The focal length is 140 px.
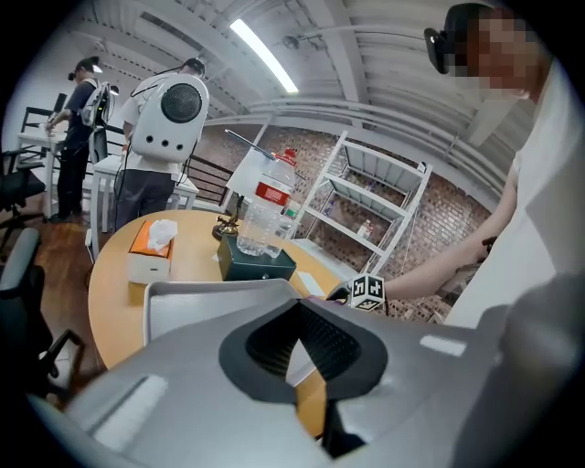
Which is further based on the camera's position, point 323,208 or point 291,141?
point 291,141

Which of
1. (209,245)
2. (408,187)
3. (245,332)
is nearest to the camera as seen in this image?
(245,332)

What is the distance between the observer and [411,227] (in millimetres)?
1432

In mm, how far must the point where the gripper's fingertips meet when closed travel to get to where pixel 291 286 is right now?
355

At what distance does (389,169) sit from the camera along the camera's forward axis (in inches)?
48.88

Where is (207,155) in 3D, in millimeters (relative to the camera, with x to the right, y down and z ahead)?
(-2747, -2431, 3606)

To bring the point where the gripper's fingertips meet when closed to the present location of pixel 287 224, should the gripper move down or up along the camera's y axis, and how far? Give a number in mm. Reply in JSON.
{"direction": "up", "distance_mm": 81}

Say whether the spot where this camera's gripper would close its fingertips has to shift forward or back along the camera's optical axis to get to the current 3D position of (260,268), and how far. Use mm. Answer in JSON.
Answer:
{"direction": "forward", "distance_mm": 282}

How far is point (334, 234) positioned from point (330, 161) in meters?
1.00

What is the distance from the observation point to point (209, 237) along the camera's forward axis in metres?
0.50

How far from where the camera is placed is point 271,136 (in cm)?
268.8

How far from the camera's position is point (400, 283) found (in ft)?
1.03

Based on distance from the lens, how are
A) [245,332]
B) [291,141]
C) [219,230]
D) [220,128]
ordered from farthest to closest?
[220,128] > [291,141] > [219,230] > [245,332]

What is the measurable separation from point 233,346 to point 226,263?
0.35 meters

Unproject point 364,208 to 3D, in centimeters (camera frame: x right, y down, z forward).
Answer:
(93.7, -32.4, 174.5)

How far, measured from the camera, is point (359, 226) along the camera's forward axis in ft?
5.78

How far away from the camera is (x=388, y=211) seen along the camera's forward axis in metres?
1.33

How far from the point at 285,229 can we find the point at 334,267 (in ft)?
3.75

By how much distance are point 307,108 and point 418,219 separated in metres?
2.44

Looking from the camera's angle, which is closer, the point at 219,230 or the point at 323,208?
the point at 219,230

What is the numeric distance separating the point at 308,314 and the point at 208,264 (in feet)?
1.28

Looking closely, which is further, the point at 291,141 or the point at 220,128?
the point at 220,128

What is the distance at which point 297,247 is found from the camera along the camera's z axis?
3.204 ft

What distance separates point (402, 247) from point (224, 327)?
195.7cm

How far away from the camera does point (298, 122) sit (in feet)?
7.79

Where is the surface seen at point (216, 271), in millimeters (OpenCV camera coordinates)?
(-230, 112, 364)

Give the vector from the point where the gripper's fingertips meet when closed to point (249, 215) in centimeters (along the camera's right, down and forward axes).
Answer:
(-13.7, -10.4, 27.4)
